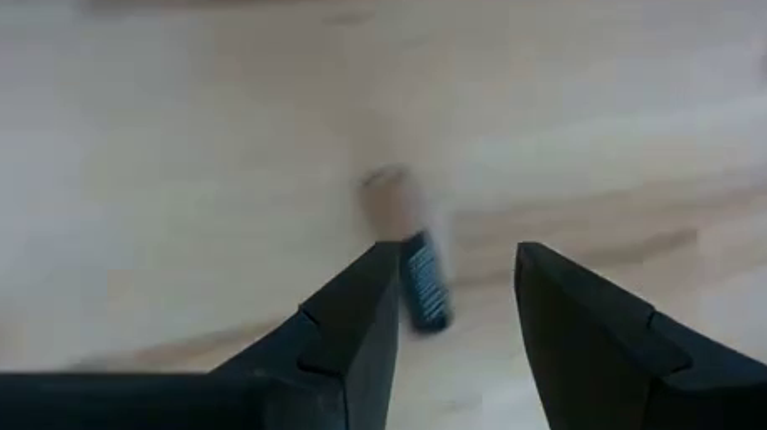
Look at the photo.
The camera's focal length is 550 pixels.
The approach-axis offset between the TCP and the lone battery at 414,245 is 4.1 cm.
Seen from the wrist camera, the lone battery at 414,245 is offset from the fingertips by 0.8 cm left.
